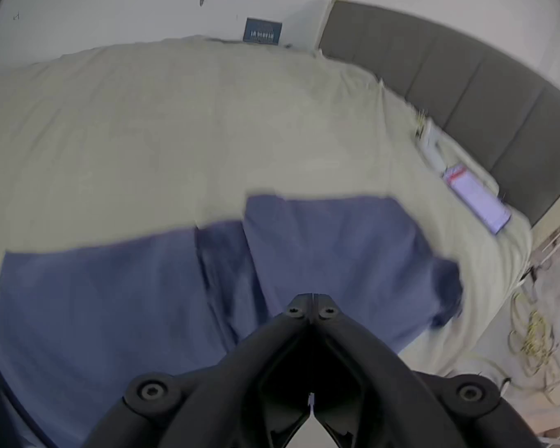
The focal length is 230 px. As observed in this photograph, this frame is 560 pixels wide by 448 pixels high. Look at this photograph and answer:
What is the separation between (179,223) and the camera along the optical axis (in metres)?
0.21

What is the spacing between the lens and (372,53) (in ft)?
1.94

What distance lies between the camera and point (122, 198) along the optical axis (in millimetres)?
205

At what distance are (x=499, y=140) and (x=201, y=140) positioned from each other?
572 mm

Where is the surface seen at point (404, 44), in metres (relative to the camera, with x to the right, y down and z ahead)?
(0.353, -0.522, 0.471)

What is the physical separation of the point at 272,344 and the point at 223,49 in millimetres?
822

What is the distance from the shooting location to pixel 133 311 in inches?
5.70

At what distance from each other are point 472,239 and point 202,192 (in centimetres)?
38.2

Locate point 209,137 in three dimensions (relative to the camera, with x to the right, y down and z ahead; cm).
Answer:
(-9.7, -11.2, 28.9)

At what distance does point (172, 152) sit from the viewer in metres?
0.26

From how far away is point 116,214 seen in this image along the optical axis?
7.62 inches

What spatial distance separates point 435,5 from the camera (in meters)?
0.79

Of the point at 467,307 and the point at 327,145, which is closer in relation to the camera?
the point at 467,307

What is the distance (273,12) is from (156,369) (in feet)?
4.04

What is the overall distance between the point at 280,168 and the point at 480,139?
464mm

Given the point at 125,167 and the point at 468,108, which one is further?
the point at 468,108

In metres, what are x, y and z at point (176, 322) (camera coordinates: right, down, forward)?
(-0.074, 0.070, 0.148)

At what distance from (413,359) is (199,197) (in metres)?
0.26

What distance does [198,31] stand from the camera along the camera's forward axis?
746mm

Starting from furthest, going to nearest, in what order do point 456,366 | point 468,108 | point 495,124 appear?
1. point 468,108
2. point 495,124
3. point 456,366

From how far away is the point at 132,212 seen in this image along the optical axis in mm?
200

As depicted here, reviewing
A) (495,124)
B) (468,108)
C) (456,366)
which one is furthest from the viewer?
(468,108)

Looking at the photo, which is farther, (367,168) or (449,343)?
(367,168)
